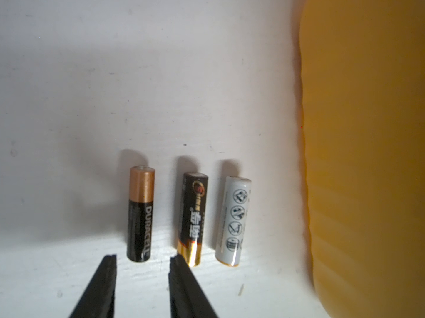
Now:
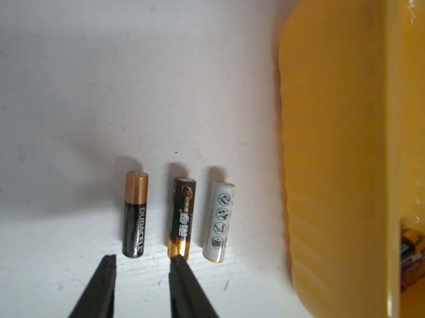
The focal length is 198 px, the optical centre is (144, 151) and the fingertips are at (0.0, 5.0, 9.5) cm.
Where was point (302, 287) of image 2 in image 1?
[324, 290]
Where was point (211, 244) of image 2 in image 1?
[226, 246]
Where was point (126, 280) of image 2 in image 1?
[132, 286]
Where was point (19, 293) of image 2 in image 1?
[15, 301]
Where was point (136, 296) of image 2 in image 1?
[143, 303]
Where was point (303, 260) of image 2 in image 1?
[325, 260]
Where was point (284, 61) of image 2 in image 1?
[306, 39]
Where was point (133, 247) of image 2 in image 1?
[140, 250]
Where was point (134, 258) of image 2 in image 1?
[140, 262]
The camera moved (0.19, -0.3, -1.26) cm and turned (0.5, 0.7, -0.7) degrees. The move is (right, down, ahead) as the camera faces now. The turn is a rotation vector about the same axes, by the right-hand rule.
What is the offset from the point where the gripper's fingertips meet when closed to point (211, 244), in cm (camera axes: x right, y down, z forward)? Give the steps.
Match in image 1: (226, 246)
Lens distortion: small
With the camera's turn undone = (226, 246) rotated by (-0.5, -0.7, 0.7) degrees = (222, 249)
Disparity in x = 222 - 211 = 11 px
Pixels from centre = 222 - 144 = 78 px
Depth = (focal length * move right - pixels from centre * move ahead) / disparity = (198 * 0.19 - 78 * (-1.26)) / 11 = (37.62 - (-98.28)) / 11 = 135.9 / 11 = 12.4 cm
Right of the camera: about 4.2 cm
Down from the camera: about 5.5 cm
Offset = (right, down, depth) - fingertips = (4.2, 5.5, 12.4) - (0.0, 5.0, 9.5) = (4.2, 0.5, 2.9) cm
Would the fingertips close on that exact spot? no
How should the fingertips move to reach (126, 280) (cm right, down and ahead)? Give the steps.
Match in image 1: (132, 286)
Lens distortion: small
With the camera's turn undone = (132, 286) rotated by (-0.5, -0.7, 0.7) degrees = (128, 288)
Disparity in y = 288 - 280 = 8 px, too small to triangulate
Estimated depth: about 13.5 cm
Right of the camera: about -1.2 cm
Down from the camera: about 8.3 cm
Offset = (right, down, depth) - fingertips = (-1.2, 8.3, 13.5) - (0.0, 5.0, 9.5) = (-1.2, 3.3, 4.0) cm
Would the fingertips close on that exact spot? no
